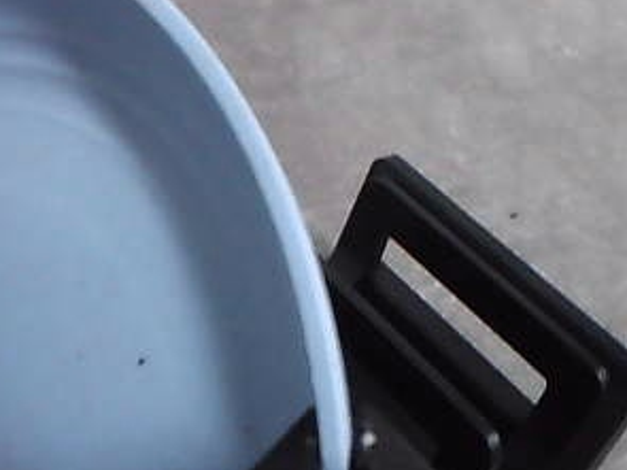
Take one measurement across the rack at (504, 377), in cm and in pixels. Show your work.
Real span ≈ 11.6 cm
Edges: (334, 247), (596, 467)
Apparent span = √((596 - 334)² + (467 - 247)²) = 342 px
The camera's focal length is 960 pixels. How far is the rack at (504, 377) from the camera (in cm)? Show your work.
Depth = focal length · real span / apparent span = 960 · 11.6 / 342 = 32.6 cm
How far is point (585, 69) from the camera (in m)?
0.627
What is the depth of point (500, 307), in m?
0.300
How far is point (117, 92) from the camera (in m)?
0.155
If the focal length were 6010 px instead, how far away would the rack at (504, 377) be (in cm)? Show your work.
Depth = focal length · real span / apparent span = 6010 · 11.6 / 342 = 203.8 cm
